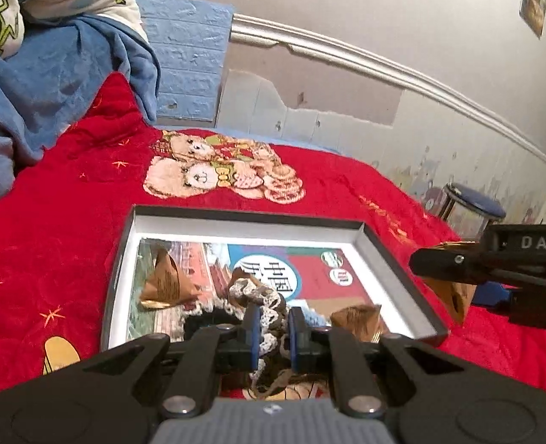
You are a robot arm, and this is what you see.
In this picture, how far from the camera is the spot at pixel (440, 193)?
approximately 1.50 m
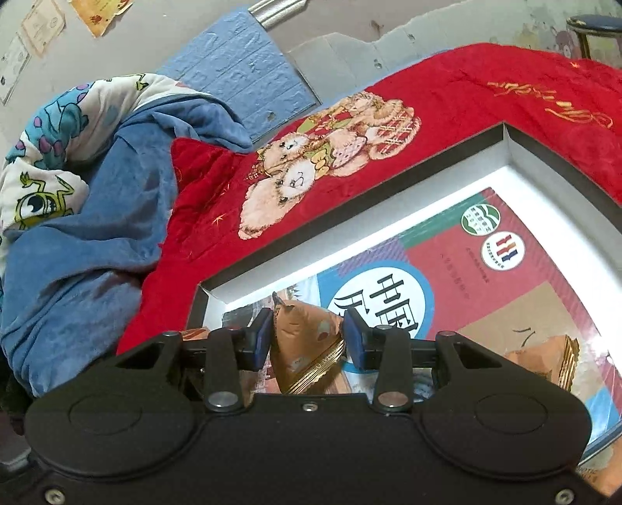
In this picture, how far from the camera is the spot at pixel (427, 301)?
approximately 0.16 m
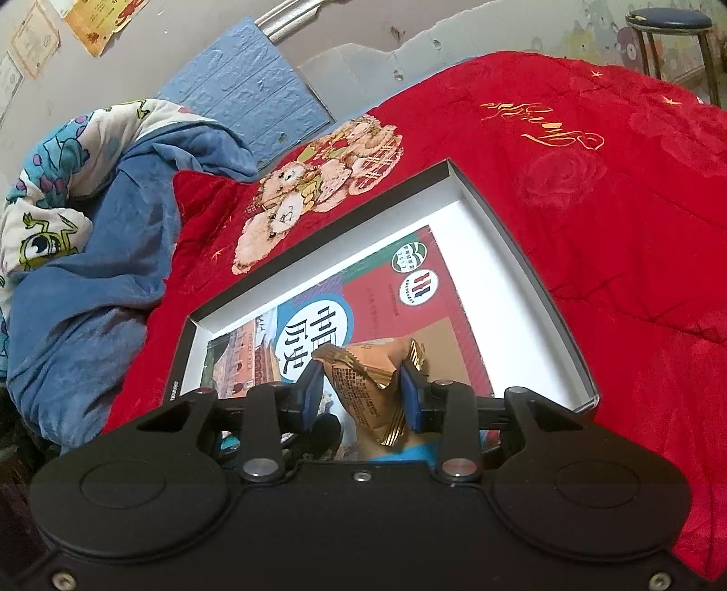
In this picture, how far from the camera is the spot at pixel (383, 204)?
approximately 0.28 m
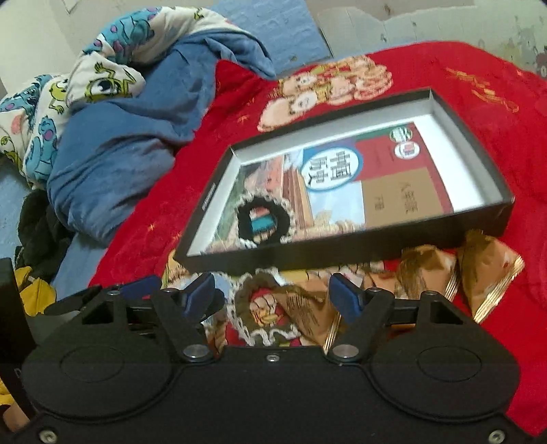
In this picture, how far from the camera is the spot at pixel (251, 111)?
approximately 0.57 m
